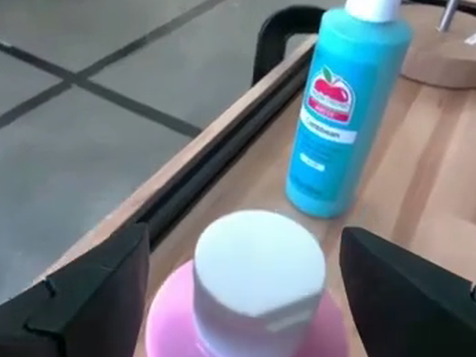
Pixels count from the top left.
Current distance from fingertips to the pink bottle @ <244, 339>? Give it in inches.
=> Distance is 1.0 inches.
